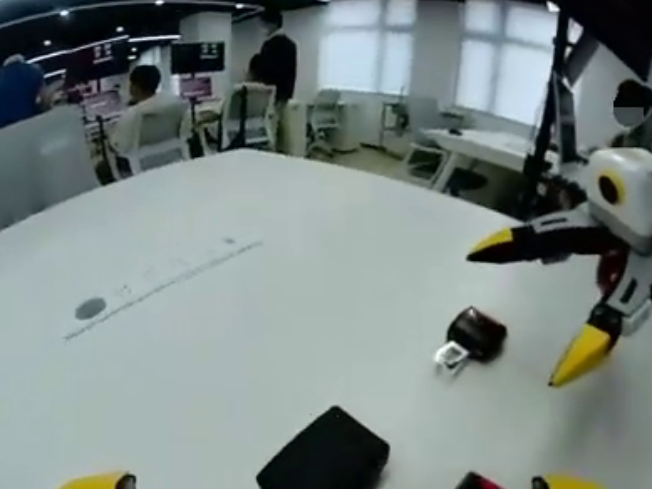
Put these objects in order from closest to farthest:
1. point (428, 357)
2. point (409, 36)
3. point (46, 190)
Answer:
point (428, 357) < point (46, 190) < point (409, 36)

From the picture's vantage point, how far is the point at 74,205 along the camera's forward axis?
676 millimetres

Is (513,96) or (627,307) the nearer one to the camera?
(627,307)

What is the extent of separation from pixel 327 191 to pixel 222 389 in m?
0.503

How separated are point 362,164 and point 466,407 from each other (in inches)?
140.11

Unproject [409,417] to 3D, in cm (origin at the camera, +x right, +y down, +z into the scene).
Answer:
(6.3, 12.7, 23.6)

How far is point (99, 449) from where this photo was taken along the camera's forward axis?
18.7 centimetres

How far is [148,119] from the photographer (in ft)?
6.837

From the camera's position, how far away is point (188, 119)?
2.369 m

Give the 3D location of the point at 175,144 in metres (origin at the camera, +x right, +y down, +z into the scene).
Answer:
(-1.078, -0.760, 2.351)

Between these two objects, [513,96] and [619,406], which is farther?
[513,96]

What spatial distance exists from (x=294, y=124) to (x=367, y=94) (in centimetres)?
124.1

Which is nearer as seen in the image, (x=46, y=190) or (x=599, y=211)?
(x=599, y=211)

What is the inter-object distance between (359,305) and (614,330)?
247mm

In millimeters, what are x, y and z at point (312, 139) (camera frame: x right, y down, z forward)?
(-156, -1249, 4082)

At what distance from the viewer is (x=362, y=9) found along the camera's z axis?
12.765ft

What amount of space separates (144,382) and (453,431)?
0.251 metres

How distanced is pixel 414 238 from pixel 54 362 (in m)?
0.493

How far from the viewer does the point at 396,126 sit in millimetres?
4047

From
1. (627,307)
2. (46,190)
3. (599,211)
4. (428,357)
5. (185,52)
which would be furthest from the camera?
(185,52)

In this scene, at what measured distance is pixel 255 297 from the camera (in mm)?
368

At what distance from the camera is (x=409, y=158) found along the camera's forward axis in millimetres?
2283

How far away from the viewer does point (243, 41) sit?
5.042m
